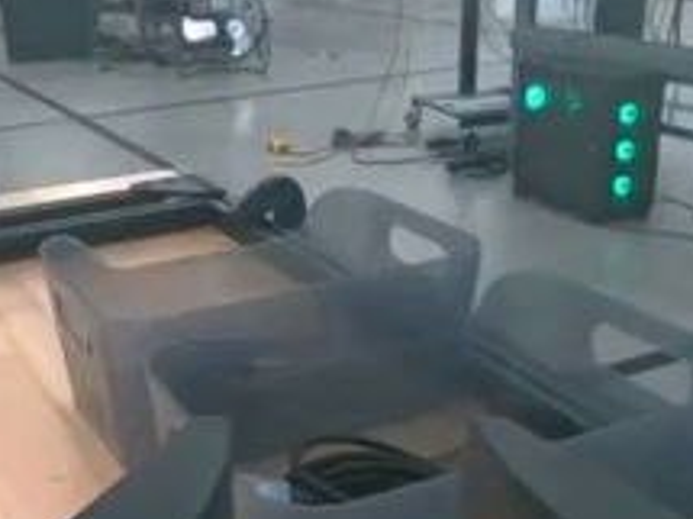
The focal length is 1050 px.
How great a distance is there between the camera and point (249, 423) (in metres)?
0.471

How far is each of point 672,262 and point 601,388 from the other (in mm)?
2760

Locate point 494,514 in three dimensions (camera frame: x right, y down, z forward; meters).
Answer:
(0.013, 0.023, 0.094)

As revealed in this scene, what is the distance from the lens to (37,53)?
4453 millimetres

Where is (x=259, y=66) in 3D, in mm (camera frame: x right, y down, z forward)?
(-388, -836, 4601)

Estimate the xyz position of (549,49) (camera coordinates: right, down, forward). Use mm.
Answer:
(663, -690, 3599)

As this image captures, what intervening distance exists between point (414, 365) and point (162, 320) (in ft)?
0.433

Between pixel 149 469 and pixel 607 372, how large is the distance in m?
0.375

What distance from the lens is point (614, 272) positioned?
301.0 cm

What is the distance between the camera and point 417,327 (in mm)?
507

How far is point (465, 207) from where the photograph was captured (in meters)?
3.590

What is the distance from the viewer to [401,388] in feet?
1.669

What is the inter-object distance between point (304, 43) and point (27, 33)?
118.8 centimetres

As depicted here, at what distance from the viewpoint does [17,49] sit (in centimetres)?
442.4

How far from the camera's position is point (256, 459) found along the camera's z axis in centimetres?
47.6

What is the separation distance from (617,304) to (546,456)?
0.354m

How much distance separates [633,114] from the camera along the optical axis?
131.77 inches
